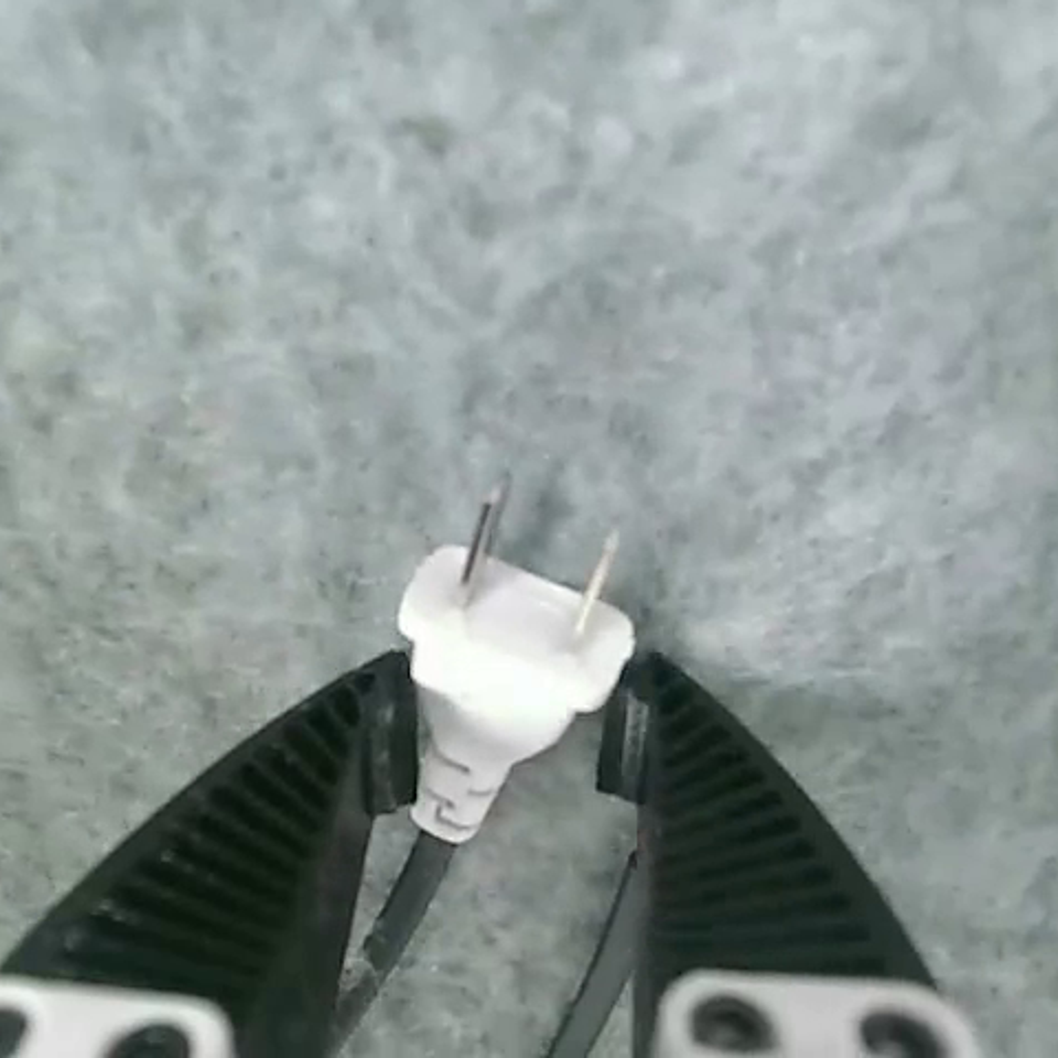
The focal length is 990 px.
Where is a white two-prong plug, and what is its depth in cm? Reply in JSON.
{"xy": [499, 627], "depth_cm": 11.0}
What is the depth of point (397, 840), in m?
0.14
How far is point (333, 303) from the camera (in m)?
0.10
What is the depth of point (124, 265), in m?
0.10
